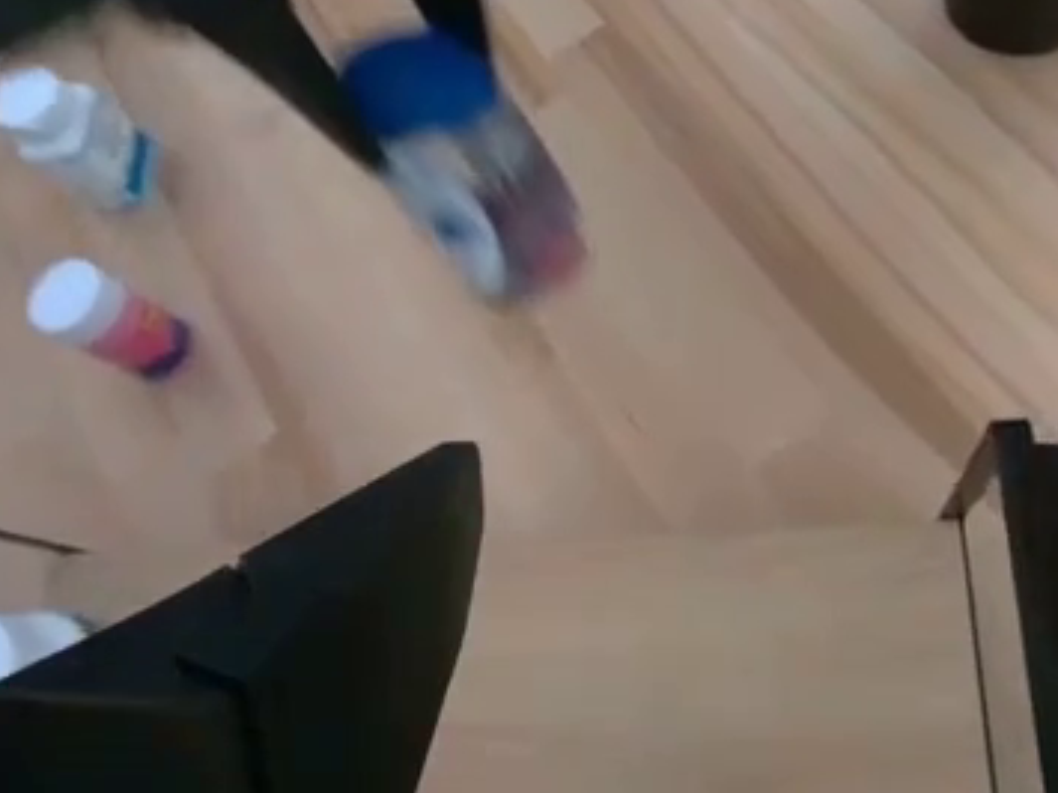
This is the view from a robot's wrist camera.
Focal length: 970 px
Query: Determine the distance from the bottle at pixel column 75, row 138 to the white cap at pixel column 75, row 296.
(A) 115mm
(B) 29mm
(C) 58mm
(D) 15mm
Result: (A)
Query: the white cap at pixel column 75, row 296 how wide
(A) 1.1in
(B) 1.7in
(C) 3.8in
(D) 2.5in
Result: (B)
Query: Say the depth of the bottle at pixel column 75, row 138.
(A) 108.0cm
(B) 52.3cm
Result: (B)
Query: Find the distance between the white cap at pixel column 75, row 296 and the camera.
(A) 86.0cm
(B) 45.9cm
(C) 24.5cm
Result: (B)
